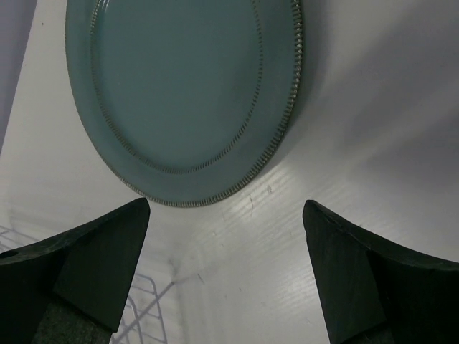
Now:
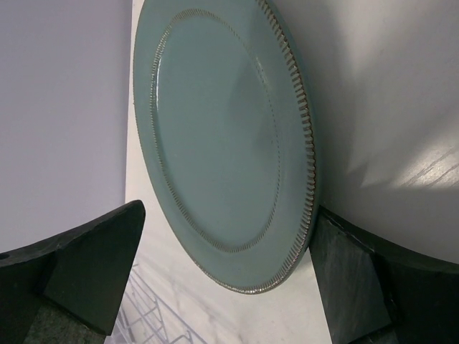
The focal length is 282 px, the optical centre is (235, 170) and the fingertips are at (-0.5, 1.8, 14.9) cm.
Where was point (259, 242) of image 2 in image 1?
[225, 156]
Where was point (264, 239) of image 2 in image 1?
[230, 152]
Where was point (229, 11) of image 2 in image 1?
out of view
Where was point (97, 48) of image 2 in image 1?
out of view
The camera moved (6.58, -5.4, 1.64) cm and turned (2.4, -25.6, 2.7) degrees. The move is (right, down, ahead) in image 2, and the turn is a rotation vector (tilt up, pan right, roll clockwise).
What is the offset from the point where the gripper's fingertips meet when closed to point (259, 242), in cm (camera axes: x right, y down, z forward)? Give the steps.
Same point in image 1: (225, 156)
Lens distortion: small
Without the rotation = (225, 156) rotated by (-2.4, 25.6, -2.7) degrees = (357, 165)
Shift in x = 357 − 259 = 98 px
Pixels from centre = 357 − 235 = 122 px
Depth = (focal length × move right − pixels from centre × move ahead) ÷ shift = (282 × 6.58 − 122 × 1.64) ÷ 98 = (1855.56 − 200.08) ÷ 98 = 1655.48 ÷ 98 = 16.9 cm
Right of the camera = (x − centre x) × depth ÷ focal length = (259 − 235) × 16.9 ÷ 282 = 1.4 cm
Down from the camera = (y − centre y) × depth ÷ focal length = (242 − 170) × 16.9 ÷ 282 = 4.3 cm
Offset = (right, down, depth) − fingertips = (1.4, 4.3, 16.9) − (-0.5, 1.8, 14.9) = (1.9, 2.5, 2.0) cm
Is that point where the fingertips would close? no
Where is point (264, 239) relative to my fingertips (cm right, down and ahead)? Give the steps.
Same point in image 1: (230, 152)
Lens distortion: small
Without the rotation = (230, 152) rotated by (-2.4, 25.6, -2.7) degrees = (363, 160)
Shift in x = 363 − 264 = 99 px
Pixels from centre = 363 − 235 = 128 px
Depth = (focal length × move right − pixels from centre × move ahead) ÷ shift = (282 × 6.58 − 128 × 1.64) ÷ 99 = (1855.56 − 209.92) ÷ 99 = 1645.64 ÷ 99 = 16.6 cm
Right of the camera = (x − centre x) × depth ÷ focal length = (264 − 235) × 16.6 ÷ 282 = 1.7 cm
Down from the camera = (y − centre y) × depth ÷ focal length = (239 − 170) × 16.6 ÷ 282 = 4.1 cm
Offset = (right, down, depth) − fingertips = (1.7, 4.1, 16.6) − (-0.5, 1.8, 14.9) = (2.2, 2.3, 1.7) cm
Is that point where the fingertips would close? no
